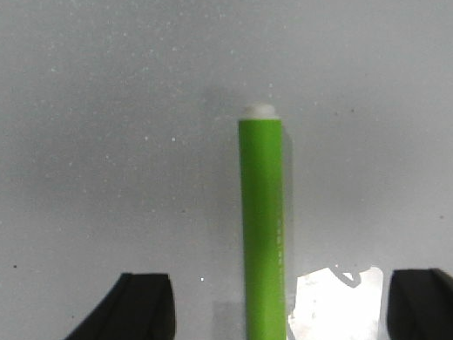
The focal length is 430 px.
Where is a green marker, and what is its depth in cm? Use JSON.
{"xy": [260, 124], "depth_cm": 14.7}
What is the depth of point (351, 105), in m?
0.16
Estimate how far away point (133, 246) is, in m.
0.17
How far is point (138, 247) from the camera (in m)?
0.17
